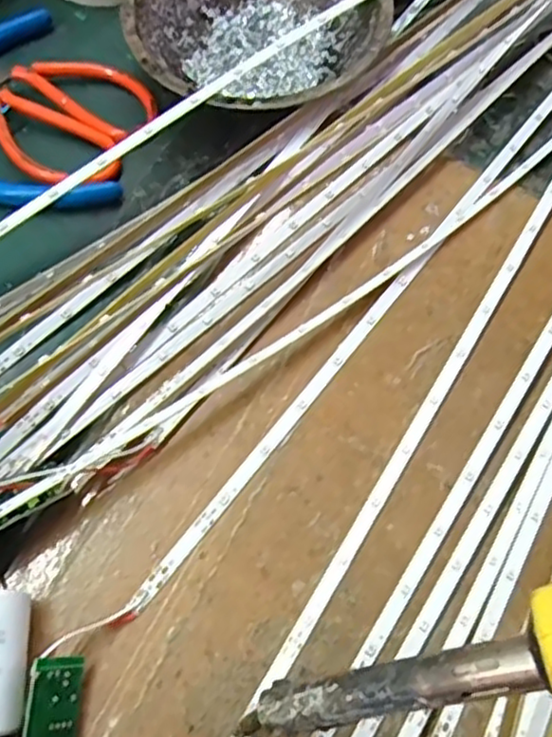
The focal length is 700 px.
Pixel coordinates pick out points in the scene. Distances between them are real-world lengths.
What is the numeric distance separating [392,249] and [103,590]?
0.192 m

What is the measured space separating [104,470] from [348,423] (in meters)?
0.099

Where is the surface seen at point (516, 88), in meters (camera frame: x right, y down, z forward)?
(0.129, -0.150, 0.375)

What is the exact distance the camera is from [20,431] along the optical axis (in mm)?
277

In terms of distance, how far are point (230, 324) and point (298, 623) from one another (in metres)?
0.123

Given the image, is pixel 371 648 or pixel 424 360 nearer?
pixel 371 648

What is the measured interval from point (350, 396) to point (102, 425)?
0.102 meters

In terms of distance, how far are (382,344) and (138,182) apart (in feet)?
0.467

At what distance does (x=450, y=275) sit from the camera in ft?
1.052

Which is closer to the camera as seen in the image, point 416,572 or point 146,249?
point 416,572

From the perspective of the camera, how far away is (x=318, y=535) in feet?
0.879

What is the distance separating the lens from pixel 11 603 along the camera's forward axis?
0.231 meters

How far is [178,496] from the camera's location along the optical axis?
0.894 feet

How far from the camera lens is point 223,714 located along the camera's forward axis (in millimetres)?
240

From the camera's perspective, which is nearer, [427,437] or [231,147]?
[427,437]

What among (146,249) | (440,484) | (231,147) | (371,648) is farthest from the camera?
(231,147)

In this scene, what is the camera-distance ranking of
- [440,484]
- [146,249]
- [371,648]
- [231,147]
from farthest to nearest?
[231,147] > [146,249] > [440,484] > [371,648]

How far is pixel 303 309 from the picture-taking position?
30.5 centimetres

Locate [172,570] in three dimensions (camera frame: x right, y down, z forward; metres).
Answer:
(-0.038, 0.074, 0.258)

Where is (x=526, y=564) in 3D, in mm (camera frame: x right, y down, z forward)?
(94, 73, 266)

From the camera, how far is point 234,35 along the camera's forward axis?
0.375 m

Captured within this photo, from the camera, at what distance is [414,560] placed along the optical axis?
264mm

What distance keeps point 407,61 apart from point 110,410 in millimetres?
229
